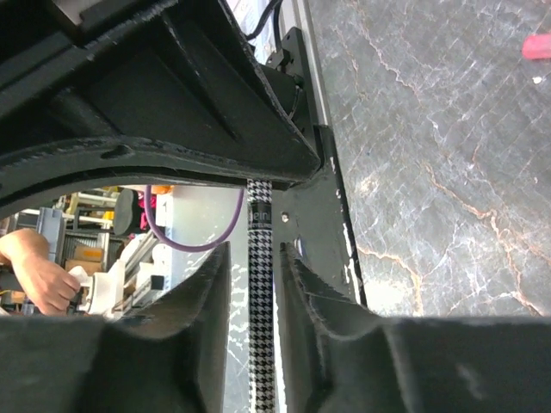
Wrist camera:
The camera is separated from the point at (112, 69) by 0.108 m.
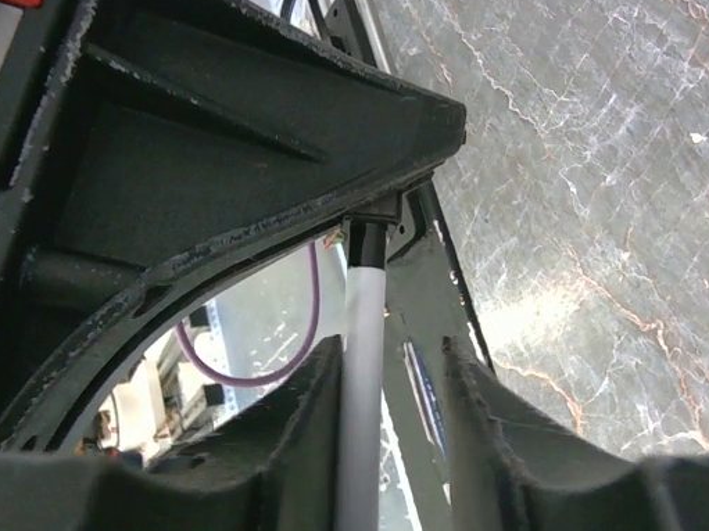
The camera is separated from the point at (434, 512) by 0.400 m.
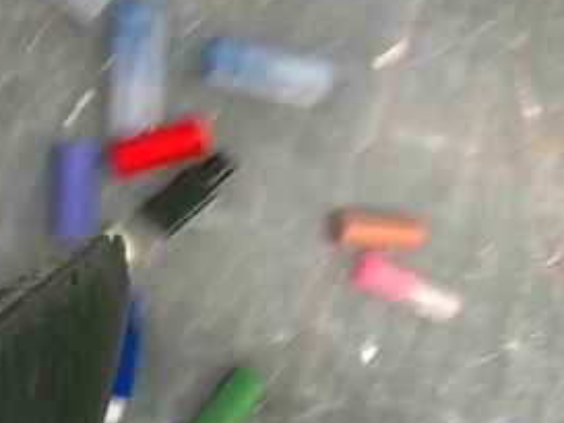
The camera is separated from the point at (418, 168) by 0.327 m.
